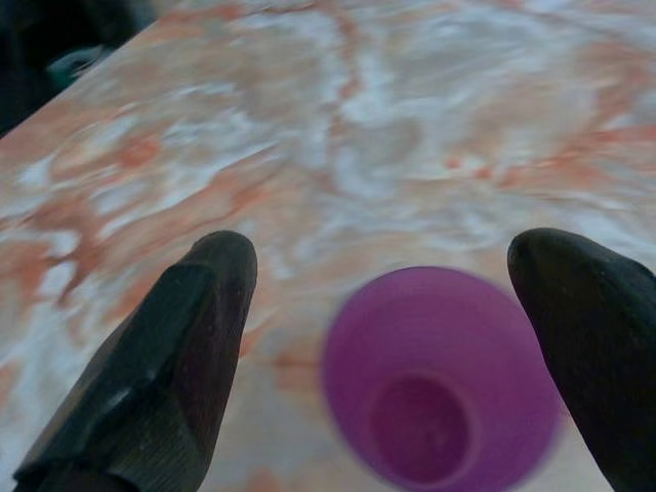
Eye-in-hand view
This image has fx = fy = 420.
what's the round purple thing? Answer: It's a cup, seen from above.
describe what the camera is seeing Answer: Two black gripper fingers are open around a purple cup on a marbled orange, white and grey surface.
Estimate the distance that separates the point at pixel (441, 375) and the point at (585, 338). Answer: around 4.9 inches
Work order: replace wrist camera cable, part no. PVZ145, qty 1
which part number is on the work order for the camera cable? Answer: The part number is PVZ145.
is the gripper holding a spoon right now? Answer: No, there's no spoon between the fingers.
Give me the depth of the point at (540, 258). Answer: around 3.6 inches
